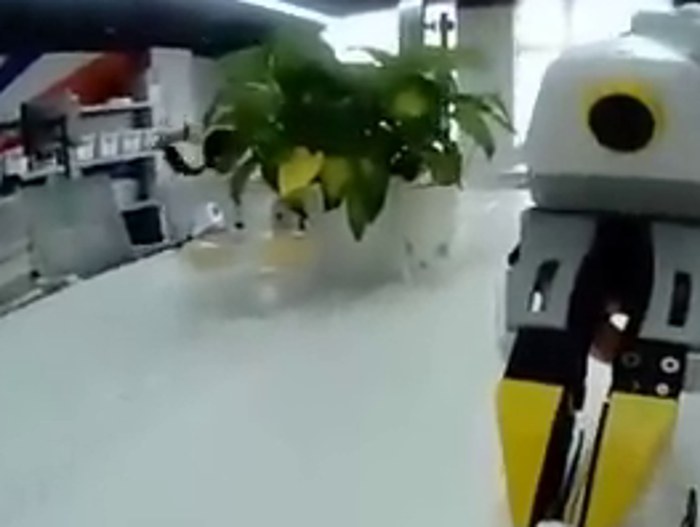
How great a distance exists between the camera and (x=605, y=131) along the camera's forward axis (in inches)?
6.84

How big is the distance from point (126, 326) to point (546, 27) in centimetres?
547.2

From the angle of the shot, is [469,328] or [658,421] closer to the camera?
[658,421]

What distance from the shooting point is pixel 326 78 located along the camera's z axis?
616mm

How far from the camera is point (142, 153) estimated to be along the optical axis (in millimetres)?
5859

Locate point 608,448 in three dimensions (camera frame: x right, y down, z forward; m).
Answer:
(0.069, 0.050, 0.135)

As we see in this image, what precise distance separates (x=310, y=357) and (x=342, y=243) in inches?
8.41

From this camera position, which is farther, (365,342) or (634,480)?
(365,342)

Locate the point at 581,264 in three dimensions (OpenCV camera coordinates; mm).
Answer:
(80, -1, 185)

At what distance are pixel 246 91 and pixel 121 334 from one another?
30.9 cm

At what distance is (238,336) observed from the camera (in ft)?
1.795

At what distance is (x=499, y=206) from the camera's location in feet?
4.530

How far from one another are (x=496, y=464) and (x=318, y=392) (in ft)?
0.517

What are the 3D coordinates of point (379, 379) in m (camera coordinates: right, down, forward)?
(0.020, 0.083, 0.402)

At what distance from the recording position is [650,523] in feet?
0.655

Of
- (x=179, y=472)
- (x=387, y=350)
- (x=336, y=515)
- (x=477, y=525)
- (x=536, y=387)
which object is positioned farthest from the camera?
(x=387, y=350)

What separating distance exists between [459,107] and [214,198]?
2.454 ft

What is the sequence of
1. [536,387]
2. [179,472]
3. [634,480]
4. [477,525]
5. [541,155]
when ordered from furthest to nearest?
1. [179,472]
2. [477,525]
3. [541,155]
4. [536,387]
5. [634,480]

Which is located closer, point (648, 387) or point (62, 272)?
point (648, 387)

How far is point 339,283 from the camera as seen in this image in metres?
0.663

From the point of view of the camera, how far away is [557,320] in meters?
0.171

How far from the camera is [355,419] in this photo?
0.344m
